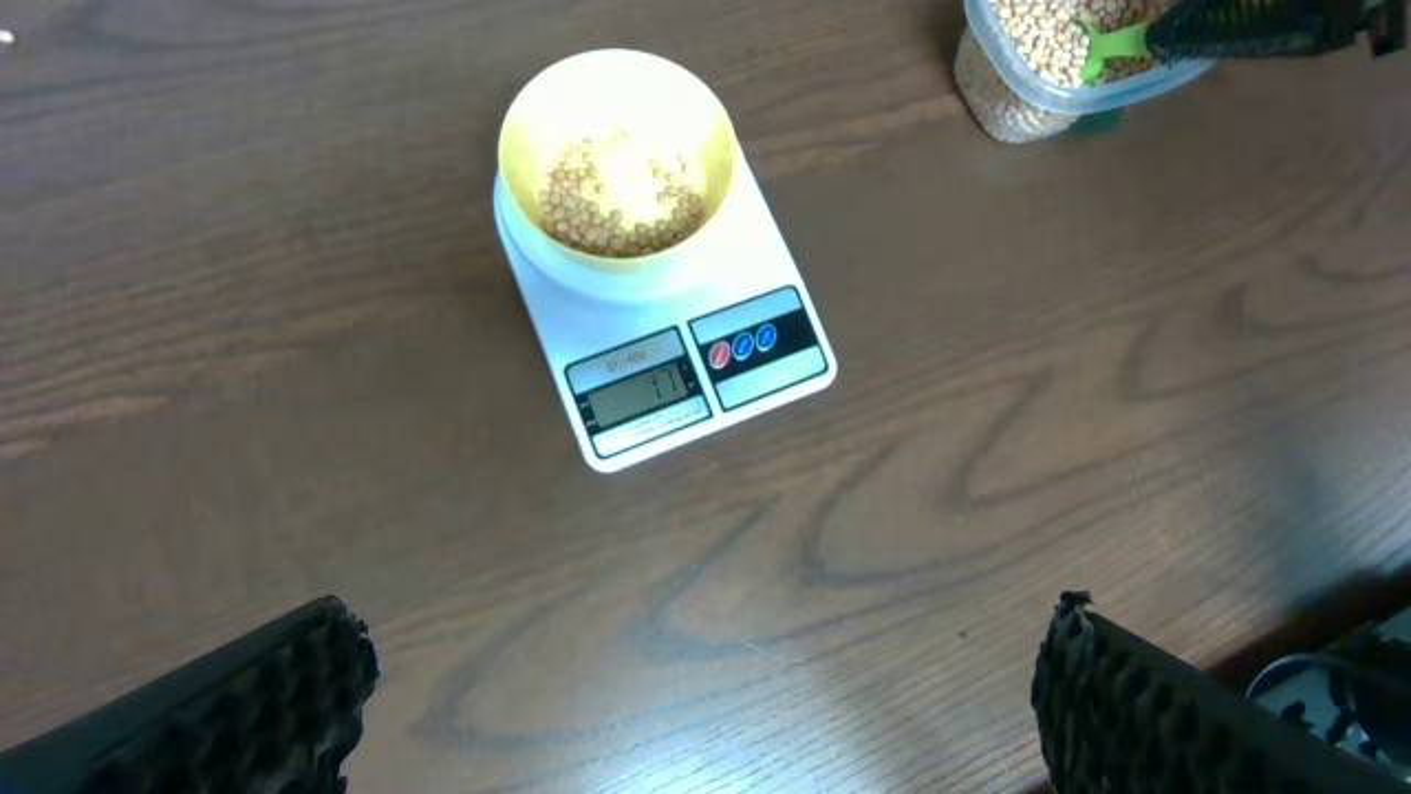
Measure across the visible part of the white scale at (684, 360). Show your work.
Actual span ≈ 15.0 cm
Opposite edges: (537, 331), (781, 236)
Apparent span = sqrt((781 - 537)^2 + (331 - 236)^2) = 262 px
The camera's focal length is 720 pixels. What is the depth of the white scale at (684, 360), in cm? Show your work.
Depth = focal length * actual span / apparent span = 720 * 15.0 / 262 = 41.2 cm
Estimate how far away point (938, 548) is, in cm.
40.5
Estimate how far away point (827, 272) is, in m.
0.442
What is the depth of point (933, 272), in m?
0.450
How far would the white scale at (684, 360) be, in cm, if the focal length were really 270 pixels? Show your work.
Depth = focal length * actual span / apparent span = 270 * 15.0 / 262 = 15.5 cm
